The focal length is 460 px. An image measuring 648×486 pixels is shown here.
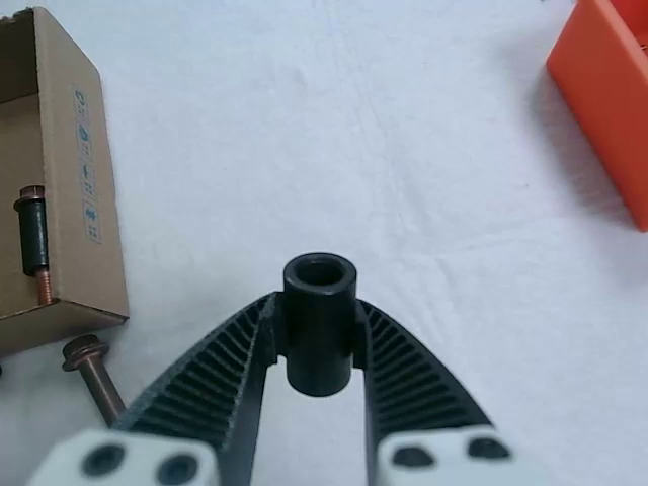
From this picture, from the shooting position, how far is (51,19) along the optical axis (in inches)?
8.87

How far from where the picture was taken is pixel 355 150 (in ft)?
0.780

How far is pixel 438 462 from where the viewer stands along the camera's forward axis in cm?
7.2

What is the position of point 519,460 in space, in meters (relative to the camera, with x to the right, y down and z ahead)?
(0.029, 0.034, 0.072)

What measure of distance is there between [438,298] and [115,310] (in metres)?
0.149

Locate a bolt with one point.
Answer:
(94, 380)

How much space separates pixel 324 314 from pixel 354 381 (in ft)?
0.296

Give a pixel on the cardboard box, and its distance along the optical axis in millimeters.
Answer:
(63, 182), 198 millimeters

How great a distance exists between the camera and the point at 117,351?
0.219 meters

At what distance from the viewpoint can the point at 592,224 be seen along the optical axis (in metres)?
0.213

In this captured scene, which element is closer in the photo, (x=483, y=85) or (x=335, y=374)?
(x=335, y=374)

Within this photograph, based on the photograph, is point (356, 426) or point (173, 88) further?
point (173, 88)

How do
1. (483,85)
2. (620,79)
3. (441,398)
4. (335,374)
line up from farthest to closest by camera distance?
(483,85), (620,79), (335,374), (441,398)

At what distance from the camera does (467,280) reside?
0.211m

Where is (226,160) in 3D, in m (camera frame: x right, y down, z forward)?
(-0.057, -0.044, 0.244)

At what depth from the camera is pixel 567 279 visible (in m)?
0.207

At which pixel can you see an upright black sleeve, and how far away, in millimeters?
(320, 322), 126 millimeters

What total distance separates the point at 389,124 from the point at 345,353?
0.145 meters

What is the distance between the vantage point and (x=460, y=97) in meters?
0.240

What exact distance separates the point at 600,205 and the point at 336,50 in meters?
0.159
